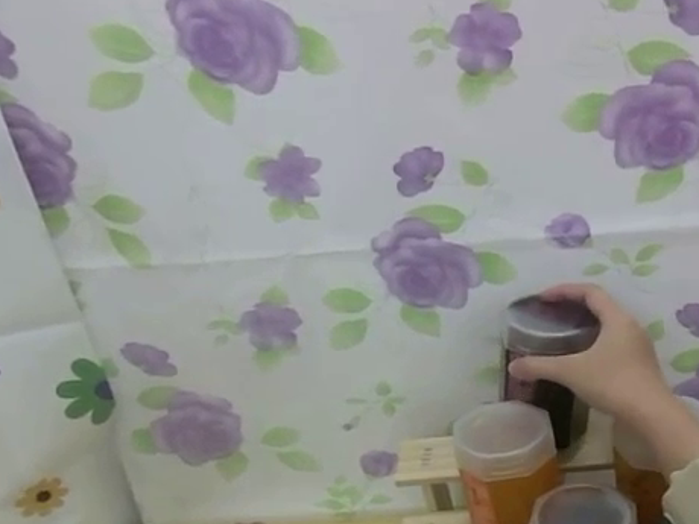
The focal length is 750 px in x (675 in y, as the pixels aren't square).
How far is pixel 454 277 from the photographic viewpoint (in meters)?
0.594

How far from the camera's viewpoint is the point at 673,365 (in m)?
0.589

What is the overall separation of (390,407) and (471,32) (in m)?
0.342

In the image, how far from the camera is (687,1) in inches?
19.32

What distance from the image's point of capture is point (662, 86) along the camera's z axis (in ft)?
1.686

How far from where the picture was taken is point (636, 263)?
56.0cm

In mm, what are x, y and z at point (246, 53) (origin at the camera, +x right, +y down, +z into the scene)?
(-61, -149, 555)

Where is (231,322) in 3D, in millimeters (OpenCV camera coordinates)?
(-91, 56, 644)

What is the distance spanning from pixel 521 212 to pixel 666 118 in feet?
0.421

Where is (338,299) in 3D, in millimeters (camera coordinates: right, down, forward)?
(-7, 34, 619)

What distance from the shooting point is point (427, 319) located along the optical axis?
61.6 cm

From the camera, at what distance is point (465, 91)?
541 millimetres

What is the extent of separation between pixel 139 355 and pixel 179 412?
0.221 ft

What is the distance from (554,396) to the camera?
0.512 metres

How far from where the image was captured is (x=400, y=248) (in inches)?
23.52
